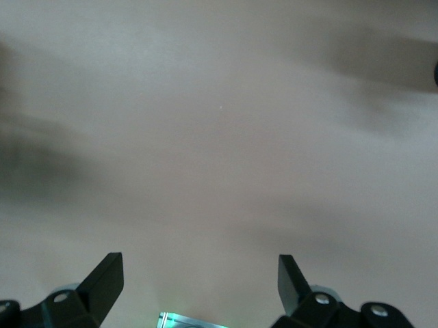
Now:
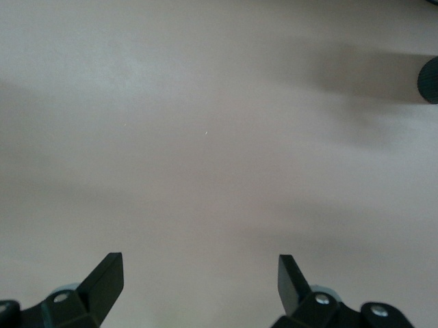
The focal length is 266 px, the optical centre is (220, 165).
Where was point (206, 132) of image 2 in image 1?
[220, 107]
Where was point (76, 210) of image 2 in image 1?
[87, 175]
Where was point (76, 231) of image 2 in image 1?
[86, 195]
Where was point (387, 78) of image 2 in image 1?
[404, 65]
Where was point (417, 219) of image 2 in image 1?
[418, 207]
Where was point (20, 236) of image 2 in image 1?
[31, 197]
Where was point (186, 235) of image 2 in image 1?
[193, 207]
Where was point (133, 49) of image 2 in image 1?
[153, 17]
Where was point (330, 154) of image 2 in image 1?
[340, 137]
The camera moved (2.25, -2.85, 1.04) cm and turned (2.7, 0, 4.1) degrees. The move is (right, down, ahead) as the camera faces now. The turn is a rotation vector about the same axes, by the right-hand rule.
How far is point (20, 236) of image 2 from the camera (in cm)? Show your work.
Same point in image 1: (31, 197)
Lens distortion: small
Corrected for the turn = (31, 197) rotated by (-2.7, 0, -4.1) degrees = (33, 223)
Disparity in x = 33 − 20 = 13 px
Pixels from centre = 33 − 220 = -187 px
Depth = (focal length × move right − pixels from centre × move ahead) / disparity = (266 × 2.25 − (-187) × 1.04) / 13 = (598.5 − (-194.48)) / 13 = 792.98 / 13 = 61.0 cm
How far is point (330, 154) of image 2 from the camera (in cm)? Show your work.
Same point in image 1: (340, 137)
Lens distortion: small
Corrected for the turn = (340, 137) rotated by (-2.7, 0, -4.1) degrees = (338, 141)
Disparity in y = 141 − 154 = -13 px
Pixels from centre = 141 − 165 = -24 px
Depth = (focal length × move down − pixels from centre × move ahead) / disparity = (266 × (-2.85) − (-24) × 1.04) / (-13) = (-758.1 − (-24.96)) / (-13) = -733.14 / (-13) = 56.4 cm
